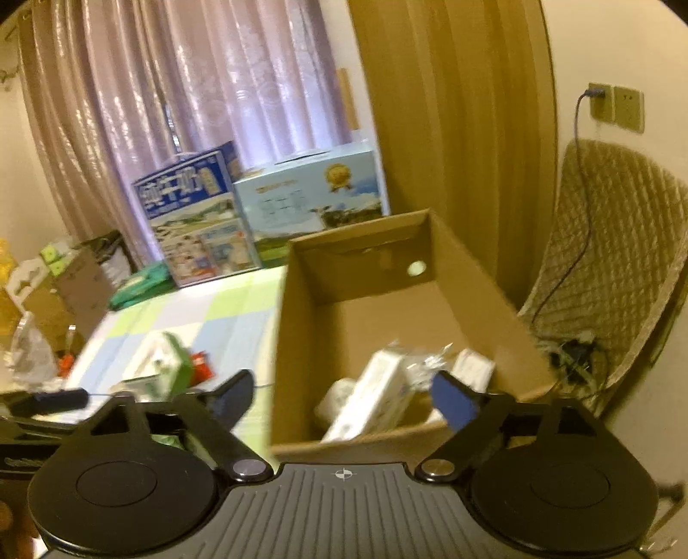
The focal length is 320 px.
(1) how far away is the point at x=296, y=499 from the camera in this shot
A rough figure will do.
Solution: The camera depth at the point at x=296, y=499 is 5 centimetres.
(2) What's farther from the viewpoint: the point at x=82, y=265 or the point at x=560, y=317?
Solution: Between the point at x=560, y=317 and the point at x=82, y=265, the one that lies farther from the camera is the point at x=82, y=265.
(3) which is nearer, the point at x=287, y=269 or the point at x=357, y=419
Solution: Depth-wise, of the point at x=287, y=269 and the point at x=357, y=419, the nearer is the point at x=357, y=419.
(4) Camera-to-point at x=280, y=374 range? A rough figure will do.
Solution: In camera coordinates, the point at x=280, y=374 has a depth of 28 centimetres.
(5) the depth at the point at x=233, y=109? A rough figure will do.
Solution: From the look of it, the point at x=233, y=109 is 129 centimetres from the camera.
